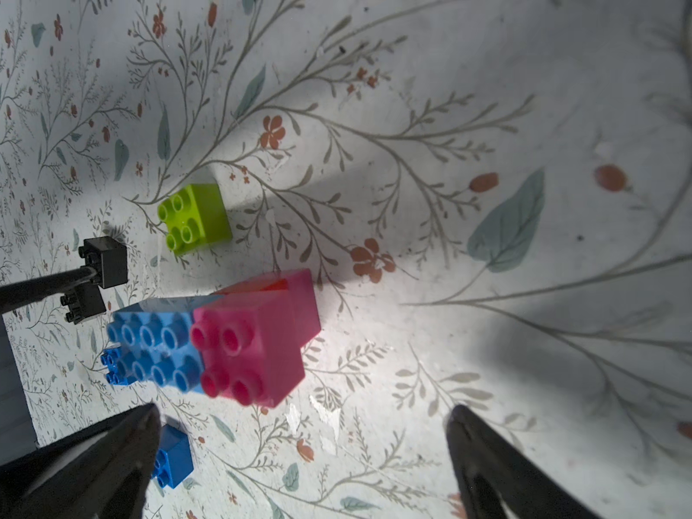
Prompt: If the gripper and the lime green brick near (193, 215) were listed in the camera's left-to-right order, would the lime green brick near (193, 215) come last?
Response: No

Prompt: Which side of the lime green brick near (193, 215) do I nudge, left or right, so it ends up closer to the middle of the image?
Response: Left

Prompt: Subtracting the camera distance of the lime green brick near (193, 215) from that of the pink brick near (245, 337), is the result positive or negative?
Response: Negative

